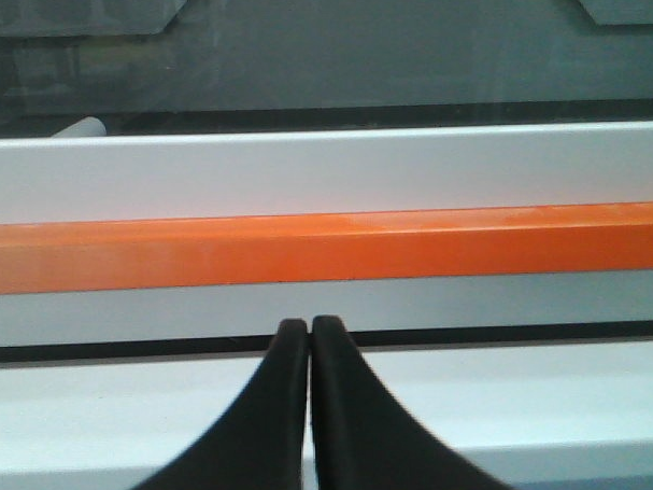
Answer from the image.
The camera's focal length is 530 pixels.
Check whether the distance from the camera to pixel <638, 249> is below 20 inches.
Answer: yes
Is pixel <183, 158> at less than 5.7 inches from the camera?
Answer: no
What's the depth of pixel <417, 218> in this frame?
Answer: about 9.0 inches
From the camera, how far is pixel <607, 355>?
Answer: about 10.6 inches
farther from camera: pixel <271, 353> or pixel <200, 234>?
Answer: pixel <200, 234>
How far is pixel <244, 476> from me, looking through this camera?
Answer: about 2.5 inches
